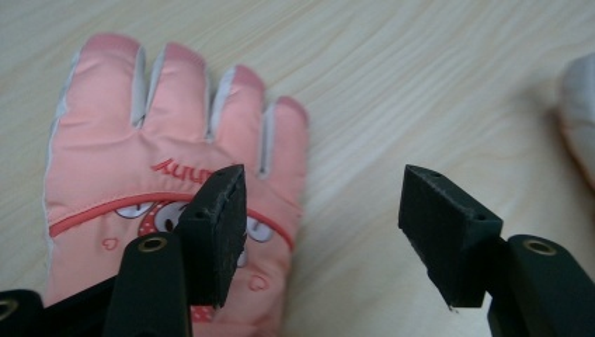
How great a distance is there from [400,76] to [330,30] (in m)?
0.059

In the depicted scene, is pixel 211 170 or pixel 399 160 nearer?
pixel 211 170

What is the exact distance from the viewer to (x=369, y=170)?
16.0 centimetres

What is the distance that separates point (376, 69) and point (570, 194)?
0.121 metres

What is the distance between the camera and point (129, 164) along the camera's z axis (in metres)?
0.110

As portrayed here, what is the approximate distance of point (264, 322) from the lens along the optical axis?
0.346 feet

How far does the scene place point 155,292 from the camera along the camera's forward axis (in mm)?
52

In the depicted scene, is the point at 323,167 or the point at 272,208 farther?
the point at 323,167

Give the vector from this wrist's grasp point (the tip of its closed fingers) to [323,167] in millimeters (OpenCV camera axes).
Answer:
(4, -7, 49)

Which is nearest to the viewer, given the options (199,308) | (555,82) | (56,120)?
(199,308)

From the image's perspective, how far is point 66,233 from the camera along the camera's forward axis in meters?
0.099

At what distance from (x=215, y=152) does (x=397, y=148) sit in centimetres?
9.7

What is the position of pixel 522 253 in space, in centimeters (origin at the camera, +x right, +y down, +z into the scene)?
(4.8, 1.8, 6.4)

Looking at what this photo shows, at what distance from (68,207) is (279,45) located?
0.503 feet

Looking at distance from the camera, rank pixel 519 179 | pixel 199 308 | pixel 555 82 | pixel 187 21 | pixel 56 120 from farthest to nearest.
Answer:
pixel 187 21, pixel 555 82, pixel 519 179, pixel 56 120, pixel 199 308

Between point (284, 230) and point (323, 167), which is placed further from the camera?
point (323, 167)

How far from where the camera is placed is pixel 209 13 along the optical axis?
0.718 ft

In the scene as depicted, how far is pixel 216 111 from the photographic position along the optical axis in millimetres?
142

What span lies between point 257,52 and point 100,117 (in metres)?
0.113

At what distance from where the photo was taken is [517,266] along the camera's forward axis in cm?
6.2

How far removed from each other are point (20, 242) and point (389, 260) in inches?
7.14

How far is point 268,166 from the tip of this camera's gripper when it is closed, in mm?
35

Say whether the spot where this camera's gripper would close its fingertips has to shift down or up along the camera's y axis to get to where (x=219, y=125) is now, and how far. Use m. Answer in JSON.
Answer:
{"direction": "up", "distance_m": 0.026}

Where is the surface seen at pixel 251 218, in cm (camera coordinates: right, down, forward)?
(-1.7, 2.0, 11.9)

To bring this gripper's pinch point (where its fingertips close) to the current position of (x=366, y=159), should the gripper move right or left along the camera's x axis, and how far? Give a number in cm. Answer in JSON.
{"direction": "right", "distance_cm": 2.7}

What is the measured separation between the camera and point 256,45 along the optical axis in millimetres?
203

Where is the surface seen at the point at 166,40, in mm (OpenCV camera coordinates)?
(-90, -89, 209)
